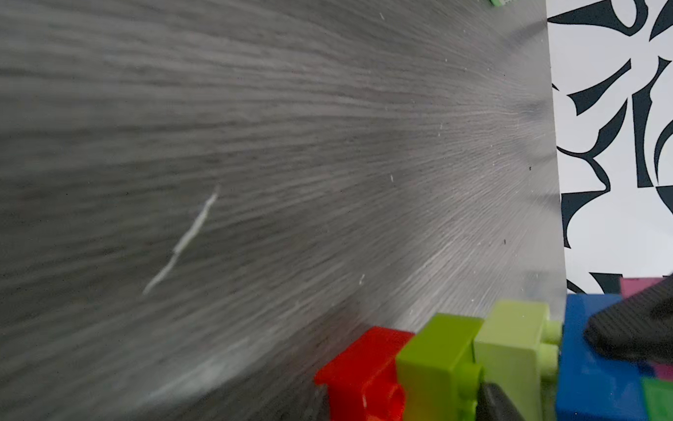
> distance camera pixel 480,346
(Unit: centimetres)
8.5 centimetres
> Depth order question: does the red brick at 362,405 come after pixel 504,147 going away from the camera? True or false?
false
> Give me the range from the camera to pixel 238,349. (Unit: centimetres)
7.8 centimetres
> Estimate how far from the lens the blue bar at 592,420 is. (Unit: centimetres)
6.6 centimetres
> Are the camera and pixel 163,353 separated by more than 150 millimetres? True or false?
false
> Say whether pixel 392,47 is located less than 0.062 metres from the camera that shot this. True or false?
false
